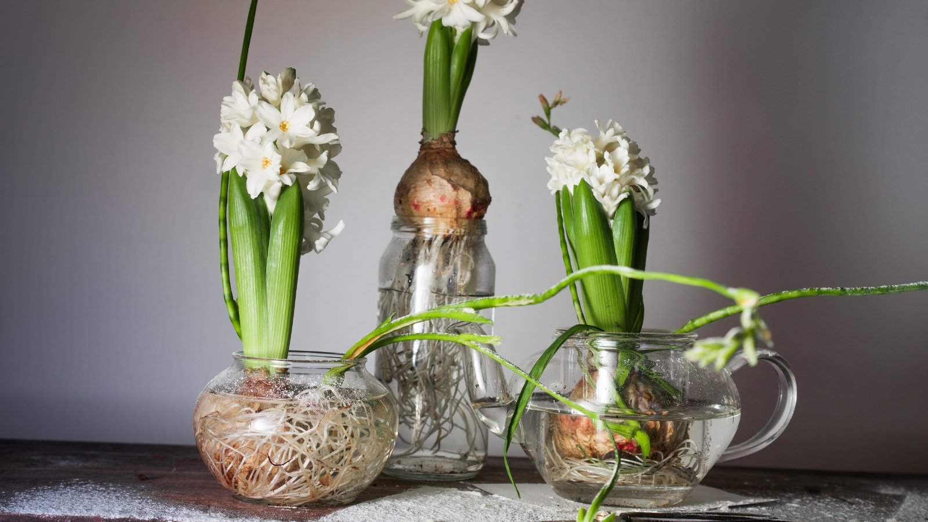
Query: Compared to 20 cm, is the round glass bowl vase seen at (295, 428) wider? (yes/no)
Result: No.
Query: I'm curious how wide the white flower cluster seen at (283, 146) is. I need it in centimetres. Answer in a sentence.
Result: In reality, the white flower cluster seen at (283, 146) is 8.2 cm wide.
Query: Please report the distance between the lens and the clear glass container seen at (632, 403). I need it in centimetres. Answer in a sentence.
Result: The distance between the lens and the clear glass container seen at (632, 403) is 75.2 cm.
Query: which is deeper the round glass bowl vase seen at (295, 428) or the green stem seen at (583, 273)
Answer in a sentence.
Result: Comparing the green stem seen at (583, 273) and the round glass bowl vase seen at (295, 428), the more distant object is the round glass bowl vase.
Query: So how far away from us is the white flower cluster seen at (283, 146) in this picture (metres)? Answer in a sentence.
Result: From the lens, the white flower cluster seen at (283, 146) is about 0.747 m away.
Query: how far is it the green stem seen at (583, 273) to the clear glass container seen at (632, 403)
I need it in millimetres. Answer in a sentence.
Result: The vector from the green stem seen at (583, 273) to the clear glass container seen at (632, 403) has a length of 156 mm.
